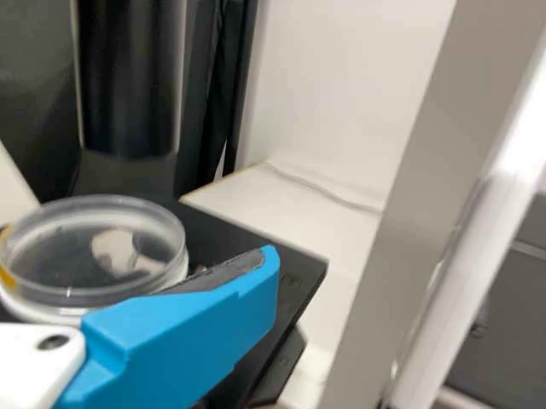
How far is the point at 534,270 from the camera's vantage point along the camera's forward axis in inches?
15.04

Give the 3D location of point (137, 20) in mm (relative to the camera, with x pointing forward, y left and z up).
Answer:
(153, 53, 72)

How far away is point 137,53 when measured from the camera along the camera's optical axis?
158 millimetres

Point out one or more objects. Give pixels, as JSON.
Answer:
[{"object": "clear petri dish", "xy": [69, 256]}]

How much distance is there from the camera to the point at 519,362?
0.260 metres

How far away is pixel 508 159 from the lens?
177mm

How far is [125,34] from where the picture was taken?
15.4 cm

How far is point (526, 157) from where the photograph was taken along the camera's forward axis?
17.4cm

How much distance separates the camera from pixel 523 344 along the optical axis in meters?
0.278

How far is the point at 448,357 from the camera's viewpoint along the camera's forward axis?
20.1 centimetres

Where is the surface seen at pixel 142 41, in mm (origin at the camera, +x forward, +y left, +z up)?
(157, 53, 66)
